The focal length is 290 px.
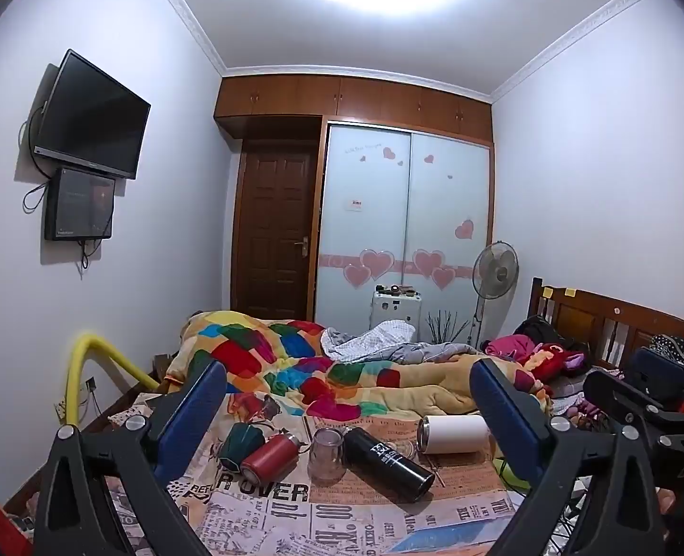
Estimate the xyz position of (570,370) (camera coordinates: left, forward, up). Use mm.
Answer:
(-1035, 976, -423)

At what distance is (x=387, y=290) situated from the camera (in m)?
2.210

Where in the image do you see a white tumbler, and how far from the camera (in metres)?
(453, 435), 0.481 metres

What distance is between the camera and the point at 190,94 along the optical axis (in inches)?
65.44

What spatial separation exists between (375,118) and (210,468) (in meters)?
2.531

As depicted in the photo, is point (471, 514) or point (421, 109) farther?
point (421, 109)

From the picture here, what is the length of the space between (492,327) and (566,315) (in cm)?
99.5

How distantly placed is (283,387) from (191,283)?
5.623 feet

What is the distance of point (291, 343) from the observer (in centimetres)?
120.8

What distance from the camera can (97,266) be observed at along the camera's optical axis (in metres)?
1.051

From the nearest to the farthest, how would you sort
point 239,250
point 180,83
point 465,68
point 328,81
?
point 180,83 < point 465,68 < point 328,81 < point 239,250

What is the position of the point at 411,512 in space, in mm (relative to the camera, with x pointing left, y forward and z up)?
(-113, 359, -391)

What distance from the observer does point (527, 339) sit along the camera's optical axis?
138.3 centimetres

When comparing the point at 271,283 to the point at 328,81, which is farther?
the point at 271,283

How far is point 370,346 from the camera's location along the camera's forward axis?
1248 millimetres

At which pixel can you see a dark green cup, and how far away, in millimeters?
[240, 440], 453 millimeters

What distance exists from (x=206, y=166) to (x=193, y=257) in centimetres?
81.4

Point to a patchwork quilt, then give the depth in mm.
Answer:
(300, 362), 1114 mm

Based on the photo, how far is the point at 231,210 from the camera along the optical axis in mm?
2904

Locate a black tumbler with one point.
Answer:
(388, 463)

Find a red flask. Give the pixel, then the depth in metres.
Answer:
(272,457), 0.433 metres

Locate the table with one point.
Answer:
(347, 533)

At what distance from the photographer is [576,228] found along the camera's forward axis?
1.263m
